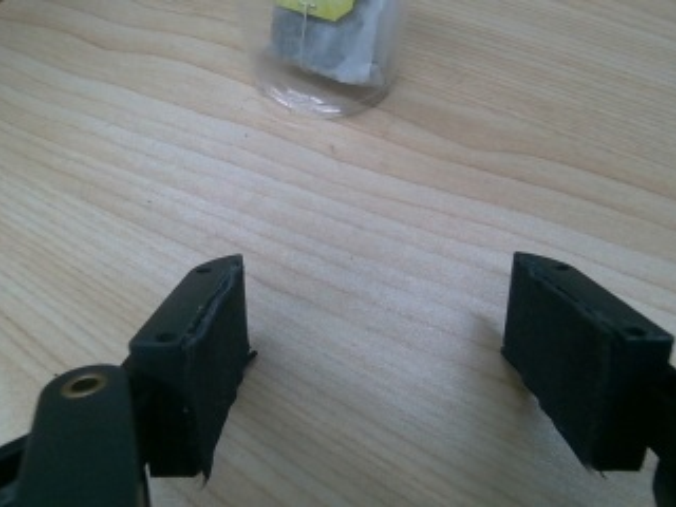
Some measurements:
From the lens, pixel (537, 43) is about 6.5 in away.
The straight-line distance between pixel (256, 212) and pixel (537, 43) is 4.7 in.
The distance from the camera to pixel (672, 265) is 4.6 in.
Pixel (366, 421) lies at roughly 3.9 in from the camera.
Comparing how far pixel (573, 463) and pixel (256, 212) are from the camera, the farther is pixel (256, 212).
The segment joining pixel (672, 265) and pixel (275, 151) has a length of 4.4 in.
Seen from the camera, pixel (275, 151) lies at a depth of 5.4 in.
